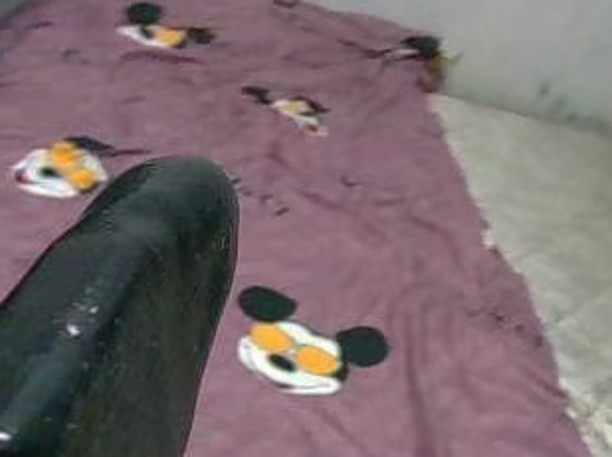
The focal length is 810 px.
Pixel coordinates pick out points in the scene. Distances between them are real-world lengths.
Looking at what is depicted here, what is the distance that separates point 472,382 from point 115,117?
0.520 metres

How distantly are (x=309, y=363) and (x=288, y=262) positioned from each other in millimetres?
144

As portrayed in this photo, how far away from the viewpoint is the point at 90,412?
6.6 cm

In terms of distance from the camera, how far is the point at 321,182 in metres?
0.974

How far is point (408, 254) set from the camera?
891 millimetres

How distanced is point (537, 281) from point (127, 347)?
36.64 inches

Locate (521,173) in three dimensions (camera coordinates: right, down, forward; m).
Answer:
(0.337, -0.085, 1.230)

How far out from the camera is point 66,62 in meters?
1.055

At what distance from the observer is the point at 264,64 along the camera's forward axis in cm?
120.5

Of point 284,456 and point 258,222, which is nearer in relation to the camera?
point 284,456

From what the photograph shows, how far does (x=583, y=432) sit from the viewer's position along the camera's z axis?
738 mm

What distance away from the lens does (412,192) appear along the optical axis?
1.014m

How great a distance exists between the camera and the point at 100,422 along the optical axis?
68 millimetres

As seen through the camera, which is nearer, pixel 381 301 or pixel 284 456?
pixel 284 456

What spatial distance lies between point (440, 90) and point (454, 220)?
548mm

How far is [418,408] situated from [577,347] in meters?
0.257

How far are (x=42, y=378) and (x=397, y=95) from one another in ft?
4.107

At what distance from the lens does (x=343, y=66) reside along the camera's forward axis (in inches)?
50.80

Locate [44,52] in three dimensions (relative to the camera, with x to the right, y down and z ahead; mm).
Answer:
(-326, -225, 1069)

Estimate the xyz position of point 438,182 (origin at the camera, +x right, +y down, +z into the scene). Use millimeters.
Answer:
(176, -60, 1060)
